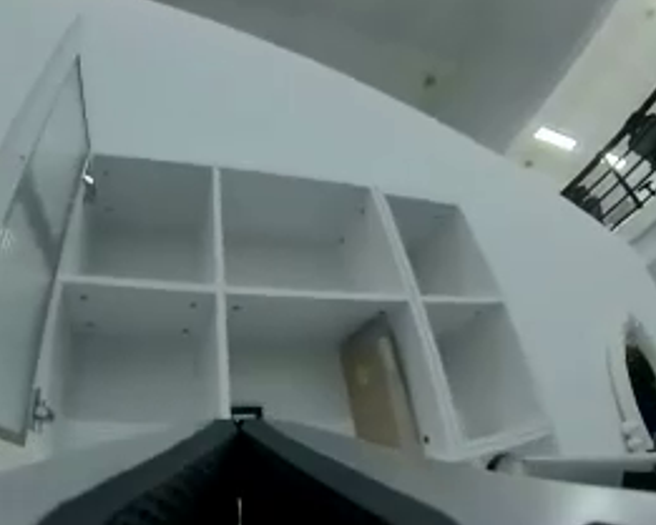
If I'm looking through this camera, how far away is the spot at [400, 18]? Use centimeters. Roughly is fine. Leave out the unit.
471

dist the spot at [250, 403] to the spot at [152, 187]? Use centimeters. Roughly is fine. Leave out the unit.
54

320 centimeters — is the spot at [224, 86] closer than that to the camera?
Yes.

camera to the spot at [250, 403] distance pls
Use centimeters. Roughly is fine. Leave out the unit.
79

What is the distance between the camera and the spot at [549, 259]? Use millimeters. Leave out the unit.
1619

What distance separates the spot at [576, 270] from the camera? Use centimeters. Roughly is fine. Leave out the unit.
169

